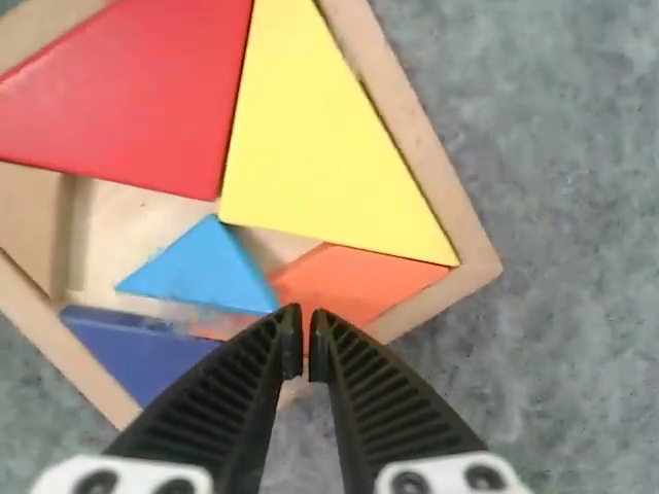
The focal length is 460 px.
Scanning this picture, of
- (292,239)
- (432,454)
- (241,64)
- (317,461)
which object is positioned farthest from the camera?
(317,461)

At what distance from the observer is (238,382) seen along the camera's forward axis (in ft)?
0.315

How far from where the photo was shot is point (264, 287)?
4.99 inches

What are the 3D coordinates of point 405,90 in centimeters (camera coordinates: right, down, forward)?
(1.7, -4.0, 11.9)

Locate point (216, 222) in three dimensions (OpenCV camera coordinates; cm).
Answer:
(-3.2, -0.7, 12.2)

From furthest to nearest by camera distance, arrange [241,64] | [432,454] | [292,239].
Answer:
[292,239] → [241,64] → [432,454]

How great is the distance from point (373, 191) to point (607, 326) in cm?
9.9

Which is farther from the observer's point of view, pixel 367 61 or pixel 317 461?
pixel 317 461

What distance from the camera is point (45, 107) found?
0.108m

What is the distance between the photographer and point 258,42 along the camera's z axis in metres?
0.111

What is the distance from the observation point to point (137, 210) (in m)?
0.125

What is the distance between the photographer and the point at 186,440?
8.1cm

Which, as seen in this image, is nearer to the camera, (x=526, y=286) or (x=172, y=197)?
(x=172, y=197)

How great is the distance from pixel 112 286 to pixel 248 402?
6.2 centimetres

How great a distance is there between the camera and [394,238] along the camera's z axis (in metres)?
0.129

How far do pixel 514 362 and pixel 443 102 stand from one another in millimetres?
90

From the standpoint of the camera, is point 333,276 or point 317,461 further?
point 317,461

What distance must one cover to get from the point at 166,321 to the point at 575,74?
13.8 centimetres

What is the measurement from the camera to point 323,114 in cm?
11.7

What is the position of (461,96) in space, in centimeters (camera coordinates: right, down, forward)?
(3.4, -4.3, 13.1)

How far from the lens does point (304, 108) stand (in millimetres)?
116

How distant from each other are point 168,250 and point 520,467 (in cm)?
14.6

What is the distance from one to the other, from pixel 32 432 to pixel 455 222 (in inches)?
5.58
